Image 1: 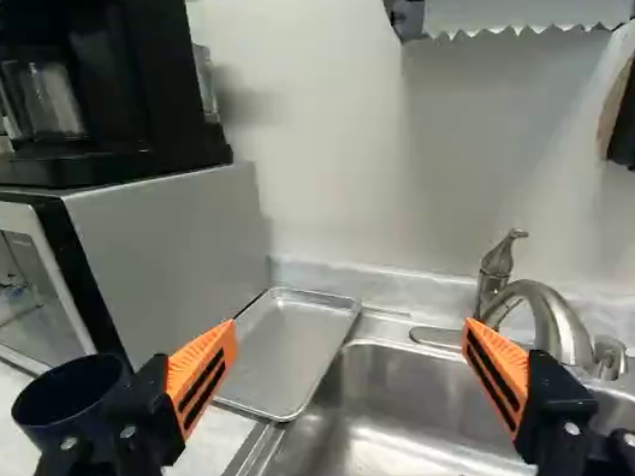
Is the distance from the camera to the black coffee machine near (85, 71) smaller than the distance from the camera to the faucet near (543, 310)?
No.

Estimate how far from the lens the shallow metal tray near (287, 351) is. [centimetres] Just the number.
53

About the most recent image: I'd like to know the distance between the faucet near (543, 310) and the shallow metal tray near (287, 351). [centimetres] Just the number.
41

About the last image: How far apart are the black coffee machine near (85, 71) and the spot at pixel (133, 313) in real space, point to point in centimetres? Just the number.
34

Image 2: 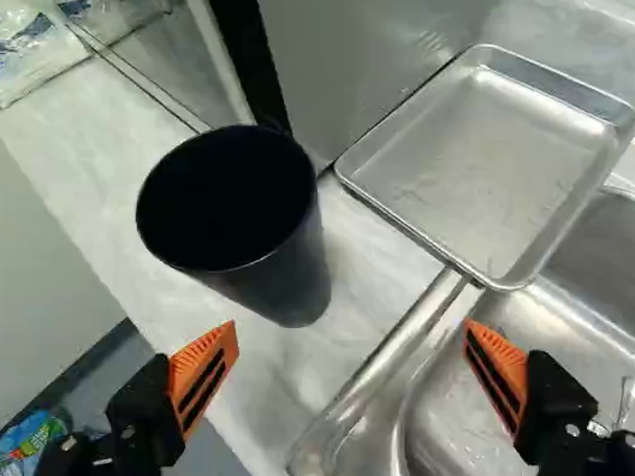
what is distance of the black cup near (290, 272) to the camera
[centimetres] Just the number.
16

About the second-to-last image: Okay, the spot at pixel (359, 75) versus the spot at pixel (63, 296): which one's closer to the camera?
spot at pixel (63, 296)

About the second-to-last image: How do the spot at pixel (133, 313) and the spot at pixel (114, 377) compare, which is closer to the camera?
spot at pixel (114, 377)

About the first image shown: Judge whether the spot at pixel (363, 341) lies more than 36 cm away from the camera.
Yes.

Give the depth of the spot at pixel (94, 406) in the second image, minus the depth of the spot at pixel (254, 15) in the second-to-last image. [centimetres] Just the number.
53

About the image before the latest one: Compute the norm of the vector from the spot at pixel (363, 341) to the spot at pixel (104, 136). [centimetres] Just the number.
54

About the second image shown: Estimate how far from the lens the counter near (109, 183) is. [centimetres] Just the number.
40

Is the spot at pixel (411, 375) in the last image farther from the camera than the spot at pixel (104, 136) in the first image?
No.

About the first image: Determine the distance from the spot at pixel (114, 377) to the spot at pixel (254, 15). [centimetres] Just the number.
64

